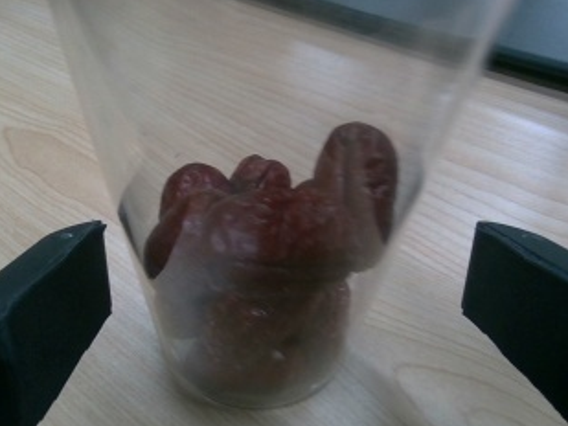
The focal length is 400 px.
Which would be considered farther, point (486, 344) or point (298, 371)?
point (486, 344)

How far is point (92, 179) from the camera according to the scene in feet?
0.56

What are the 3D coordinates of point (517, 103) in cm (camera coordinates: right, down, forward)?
(13.2, -6.2, 23.6)

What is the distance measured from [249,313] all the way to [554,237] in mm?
144

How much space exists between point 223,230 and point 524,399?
0.11 meters

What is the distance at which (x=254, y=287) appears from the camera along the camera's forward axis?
0.249 feet

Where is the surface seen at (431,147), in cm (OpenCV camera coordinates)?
(7.1, -3.2, 20.2)

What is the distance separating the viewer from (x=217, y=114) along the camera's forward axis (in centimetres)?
20.9

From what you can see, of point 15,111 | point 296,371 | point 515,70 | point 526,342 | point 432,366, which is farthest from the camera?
point 515,70

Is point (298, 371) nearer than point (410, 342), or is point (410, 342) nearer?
point (298, 371)

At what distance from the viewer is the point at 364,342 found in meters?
0.13

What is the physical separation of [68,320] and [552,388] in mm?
90

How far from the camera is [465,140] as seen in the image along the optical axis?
208 mm

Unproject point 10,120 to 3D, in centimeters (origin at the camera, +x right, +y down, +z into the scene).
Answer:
(-14.1, -4.8, 19.3)

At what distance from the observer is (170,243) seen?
0.07 meters

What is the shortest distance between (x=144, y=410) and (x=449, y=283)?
11.0 centimetres

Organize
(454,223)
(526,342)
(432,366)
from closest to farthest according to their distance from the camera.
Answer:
1. (526,342)
2. (432,366)
3. (454,223)

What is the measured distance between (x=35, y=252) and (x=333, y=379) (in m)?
0.09

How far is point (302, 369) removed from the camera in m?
0.10

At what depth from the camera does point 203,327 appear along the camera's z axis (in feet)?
0.27

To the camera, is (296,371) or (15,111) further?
(15,111)

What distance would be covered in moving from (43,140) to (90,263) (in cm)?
13.7

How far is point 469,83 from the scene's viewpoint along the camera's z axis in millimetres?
248
